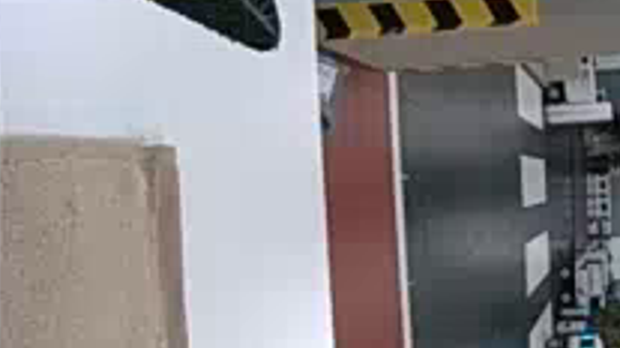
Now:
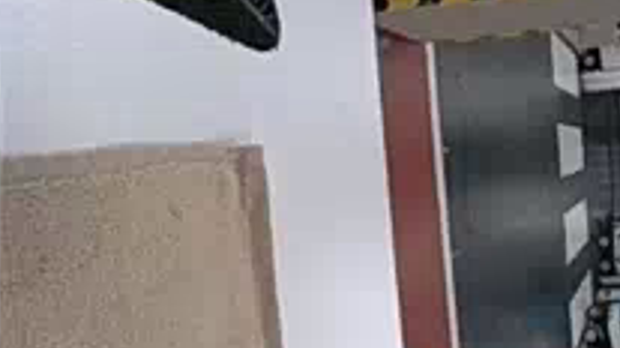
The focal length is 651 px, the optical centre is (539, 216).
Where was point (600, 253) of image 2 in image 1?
[561, 285]
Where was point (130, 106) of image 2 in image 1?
[50, 122]
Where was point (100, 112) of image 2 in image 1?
[17, 127]
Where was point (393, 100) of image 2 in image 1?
[354, 126]
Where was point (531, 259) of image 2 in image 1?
[491, 289]
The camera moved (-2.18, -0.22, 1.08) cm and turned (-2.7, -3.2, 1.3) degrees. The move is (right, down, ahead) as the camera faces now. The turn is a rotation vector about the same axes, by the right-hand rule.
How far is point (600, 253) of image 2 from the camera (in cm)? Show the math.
Match in image 1: (561, 285)
Lens distortion: small
Without the rotation = (561, 285) rotated by (2.7, 3.2, -1.3) degrees = (599, 253)
Shift in x = 599 − 600 = -1 px, too small to triangulate
Depth ≈ 966.6 cm
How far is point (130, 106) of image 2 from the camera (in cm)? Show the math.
Match in image 1: (50, 122)
Lens distortion: too large to triangulate
Depth ≈ 28.8 cm
